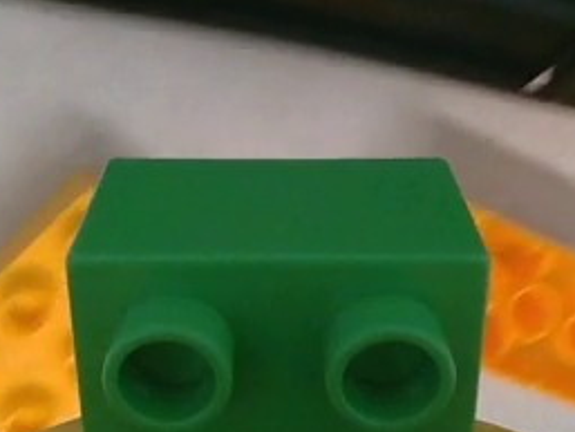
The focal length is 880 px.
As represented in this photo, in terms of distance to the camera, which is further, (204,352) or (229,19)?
(229,19)

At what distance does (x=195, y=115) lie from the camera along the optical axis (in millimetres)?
183

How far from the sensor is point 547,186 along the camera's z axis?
21.3 centimetres

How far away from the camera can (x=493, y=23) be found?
0.15 meters

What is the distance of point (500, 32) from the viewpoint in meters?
0.16

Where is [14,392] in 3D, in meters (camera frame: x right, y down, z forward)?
(-0.051, 0.033, 0.166)

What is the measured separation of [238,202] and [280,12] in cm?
8.1

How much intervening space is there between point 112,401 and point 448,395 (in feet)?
0.08

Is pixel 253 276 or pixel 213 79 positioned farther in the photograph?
pixel 213 79

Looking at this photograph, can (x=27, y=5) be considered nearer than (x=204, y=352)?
No

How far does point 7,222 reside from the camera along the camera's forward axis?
0.18m

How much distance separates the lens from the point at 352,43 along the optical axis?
155mm

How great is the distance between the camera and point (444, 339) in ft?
0.22

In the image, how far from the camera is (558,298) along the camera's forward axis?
0.20 metres

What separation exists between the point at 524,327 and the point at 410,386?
0.435 feet

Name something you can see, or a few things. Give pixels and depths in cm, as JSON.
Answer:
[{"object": "green brick", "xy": [278, 341], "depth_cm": 6.9}]

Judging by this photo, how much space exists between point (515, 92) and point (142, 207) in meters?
0.11

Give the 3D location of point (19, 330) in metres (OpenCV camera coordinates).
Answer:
(-0.050, 0.021, 0.164)
